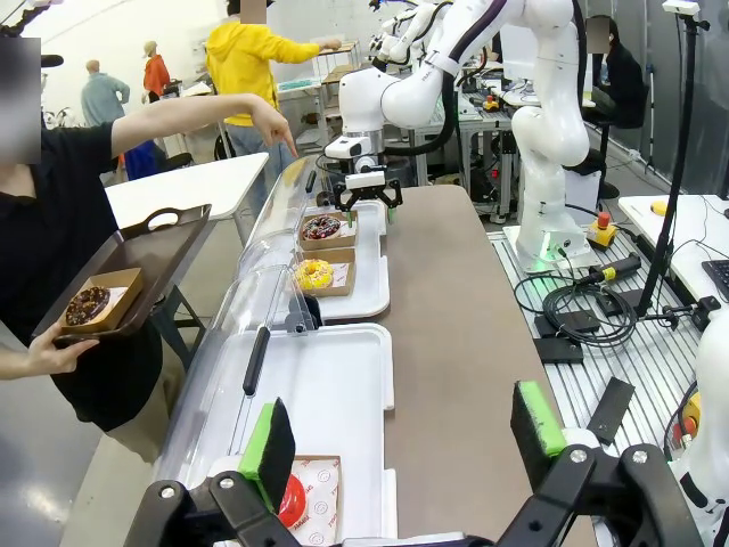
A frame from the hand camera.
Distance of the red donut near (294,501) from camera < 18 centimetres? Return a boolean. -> False
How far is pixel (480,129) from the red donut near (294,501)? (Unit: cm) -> 242.8 centimetres.
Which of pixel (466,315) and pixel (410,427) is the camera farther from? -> Pixel (466,315).
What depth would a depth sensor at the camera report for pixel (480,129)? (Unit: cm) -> 239.5 centimetres.
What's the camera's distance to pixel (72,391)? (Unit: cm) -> 66.3 centimetres.
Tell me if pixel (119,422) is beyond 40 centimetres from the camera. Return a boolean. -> True
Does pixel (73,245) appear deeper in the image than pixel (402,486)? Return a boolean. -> True
